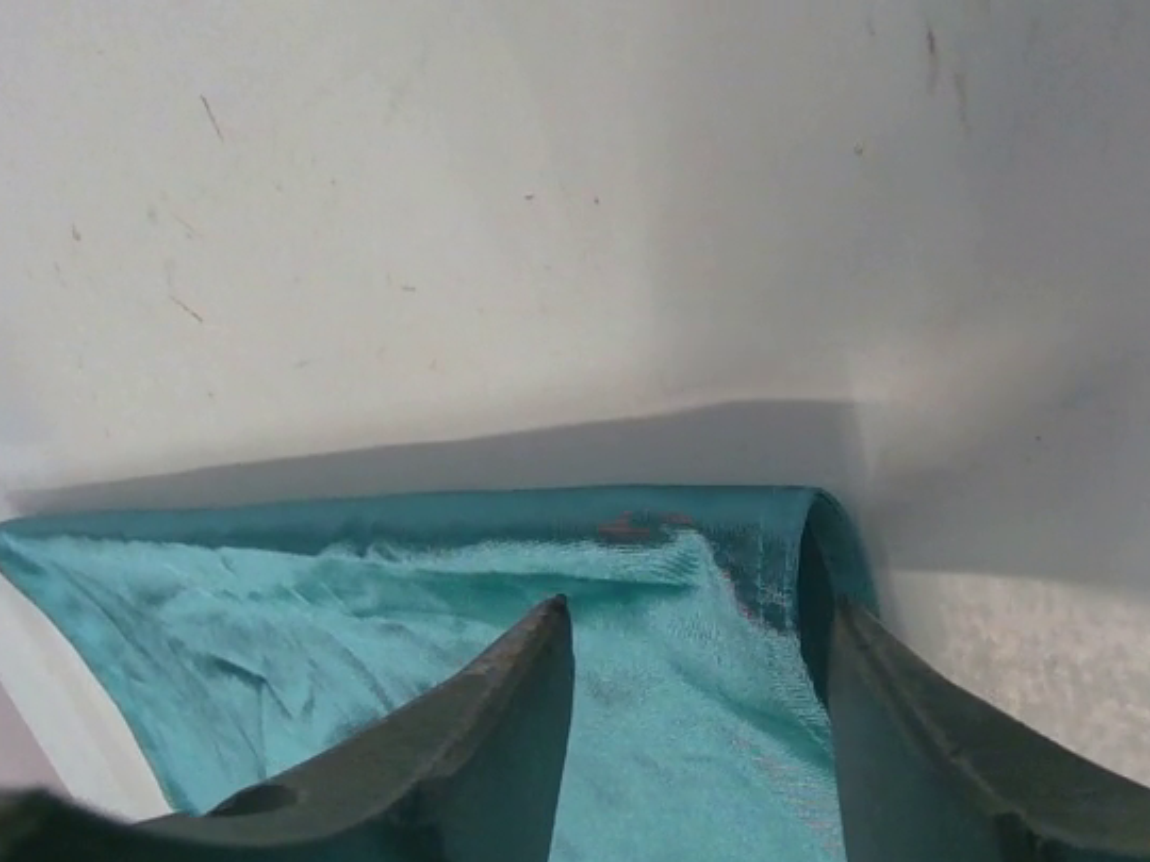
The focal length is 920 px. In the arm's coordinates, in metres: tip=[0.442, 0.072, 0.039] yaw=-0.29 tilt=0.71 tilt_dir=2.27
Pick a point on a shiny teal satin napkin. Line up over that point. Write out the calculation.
Shiny teal satin napkin: at (265, 622)
Spot straight below the gripper: (740, 580)
Error right in the picture ≈ -0.204 m
Error up in the picture ≈ -0.104 m
Picture right, in the arm's axes = (cos(yaw), sin(yaw)) = (cos(-0.29), sin(-0.29)) = (0.958, -0.286)
Picture up, in the arm's axes = (-sin(yaw), cos(yaw)) = (0.286, 0.958)
Move = error right · picture right + error up · picture up = -0.204 · (0.958, -0.286) + (-0.104) · (0.286, 0.958) = (-0.225, -0.041) m
New position = tip + move = (0.442, 0.072) + (-0.225, -0.041) = (0.217, 0.031) m
Length of the move = √((-0.225)² + (-0.041)²) = 0.229 m
Lined up before moving (within 0.02 m)? 0.229 ≥ 0.02, so no
